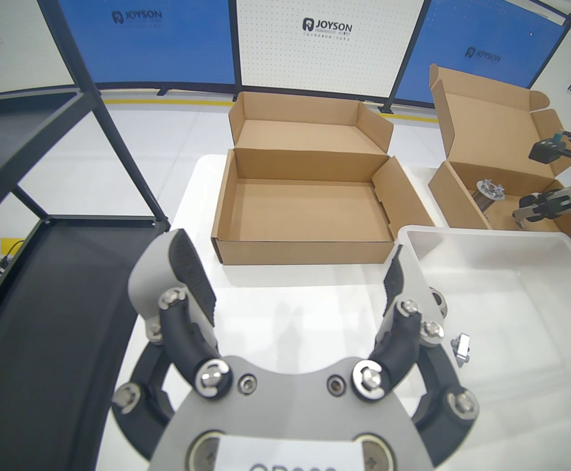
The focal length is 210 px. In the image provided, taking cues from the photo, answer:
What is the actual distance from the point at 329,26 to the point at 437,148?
126.1 centimetres

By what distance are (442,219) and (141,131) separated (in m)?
1.836

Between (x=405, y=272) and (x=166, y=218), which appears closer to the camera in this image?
(x=405, y=272)

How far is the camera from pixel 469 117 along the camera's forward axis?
0.460m

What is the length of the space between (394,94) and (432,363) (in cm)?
232.1

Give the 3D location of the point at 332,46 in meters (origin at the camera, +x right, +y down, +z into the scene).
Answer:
(0.370, -1.423, 1.519)

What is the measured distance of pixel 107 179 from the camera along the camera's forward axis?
1.173 m

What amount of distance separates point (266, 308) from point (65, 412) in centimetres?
41.3

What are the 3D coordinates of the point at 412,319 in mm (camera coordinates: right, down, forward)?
(48, 31, 78)

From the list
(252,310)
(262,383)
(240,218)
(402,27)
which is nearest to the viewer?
(262,383)

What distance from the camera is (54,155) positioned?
50.30 inches

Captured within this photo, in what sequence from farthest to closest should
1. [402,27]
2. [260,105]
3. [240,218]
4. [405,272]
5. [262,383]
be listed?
[402,27] → [260,105] → [240,218] → [405,272] → [262,383]

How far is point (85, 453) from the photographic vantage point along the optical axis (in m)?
0.296

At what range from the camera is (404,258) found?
10.5 centimetres

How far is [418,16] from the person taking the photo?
1364 mm

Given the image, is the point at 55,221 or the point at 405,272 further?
the point at 55,221

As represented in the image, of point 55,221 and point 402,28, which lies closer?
point 55,221

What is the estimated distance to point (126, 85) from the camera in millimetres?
1618

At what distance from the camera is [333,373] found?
2.42 inches

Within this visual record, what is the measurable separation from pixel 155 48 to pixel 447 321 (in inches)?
87.03

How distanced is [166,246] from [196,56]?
6.693ft

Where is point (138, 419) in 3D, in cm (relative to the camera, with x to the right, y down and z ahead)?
(-4.5, 5.7, 6.2)

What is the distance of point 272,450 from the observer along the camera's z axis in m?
0.049
